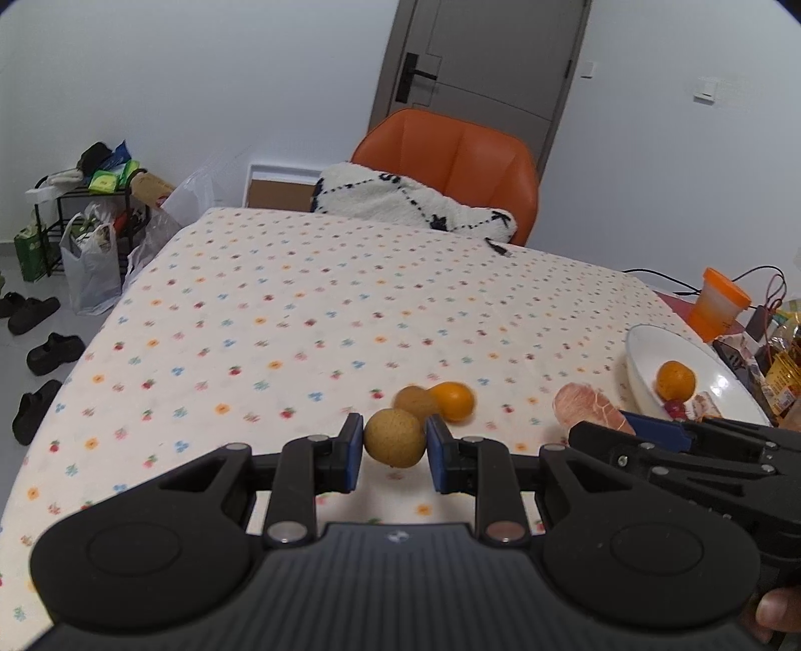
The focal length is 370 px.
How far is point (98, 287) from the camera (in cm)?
117.8
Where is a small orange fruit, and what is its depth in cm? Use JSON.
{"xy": [454, 398], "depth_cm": 21.5}
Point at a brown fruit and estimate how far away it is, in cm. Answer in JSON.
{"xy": [393, 432], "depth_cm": 14.5}
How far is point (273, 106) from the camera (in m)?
1.312
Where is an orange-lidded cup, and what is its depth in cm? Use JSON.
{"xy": [713, 319], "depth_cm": 43.9}
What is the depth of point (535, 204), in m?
0.814
